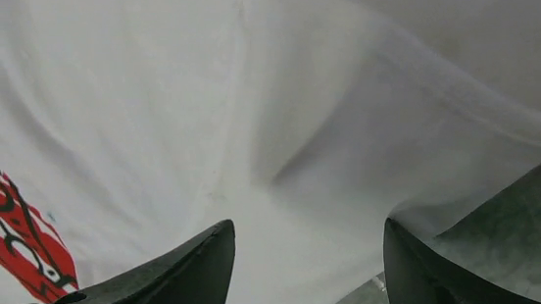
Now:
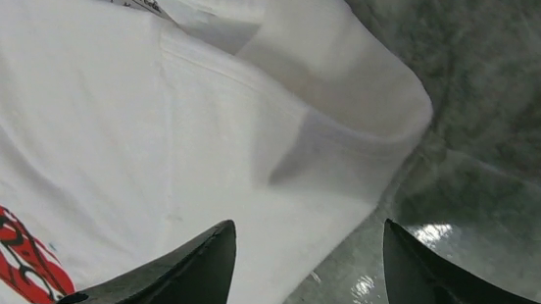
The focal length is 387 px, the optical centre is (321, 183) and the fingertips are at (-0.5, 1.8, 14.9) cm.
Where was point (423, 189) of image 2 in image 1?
out of view
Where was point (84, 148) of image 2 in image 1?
[111, 104]
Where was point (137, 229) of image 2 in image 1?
[164, 206]
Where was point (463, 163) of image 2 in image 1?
out of view
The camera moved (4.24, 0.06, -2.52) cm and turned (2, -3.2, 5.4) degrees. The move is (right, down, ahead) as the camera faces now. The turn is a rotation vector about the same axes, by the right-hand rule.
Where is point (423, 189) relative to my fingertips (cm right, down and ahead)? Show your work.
Same point in image 1: out of view, so can't triangulate
Depth ≈ 14.2 cm
Right of the camera = (x - centre x) · depth / focal length = (423 - 321) · 14.2 / 387 = 3.7 cm
Down from the camera = (y - centre y) · depth / focal length = (189 - 183) · 14.2 / 387 = 0.2 cm
From the fingertips = (right, down, depth) - fingertips = (3.7, 0.2, 14.2) - (-0.5, 1.8, 14.9) = (4.2, -1.6, -0.7) cm
Between the fingers? maybe
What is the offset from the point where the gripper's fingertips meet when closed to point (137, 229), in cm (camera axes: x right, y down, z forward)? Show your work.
Same point in image 1: (164, 206)
Lens distortion: small
Corrected for the turn = (164, 206) rotated by (-2, 3.2, -5.4) degrees = (192, 232)
Disparity in x = 192 - 137 = 55 px
Pixels from centre = 192 - 321 = -129 px
Depth = (focal length · move right - pixels from centre · move ahead) / disparity = (387 · 4.24 - (-129) · (-2.52)) / 55 = (1640.88 - 325.08) / 55 = 1315.8 / 55 = 23.9 cm
Right of the camera = (x - centre x) · depth / focal length = (137 - 321) · 23.9 / 387 = -11.4 cm
Down from the camera = (y - centre y) · depth / focal length = (229 - 183) · 23.9 / 387 = 2.8 cm
From the fingertips = (right, down, depth) - fingertips = (-11.4, 2.8, 23.9) - (-0.5, 1.8, 14.9) = (-10.9, 1.0, 9.0) cm
Between the fingers? no
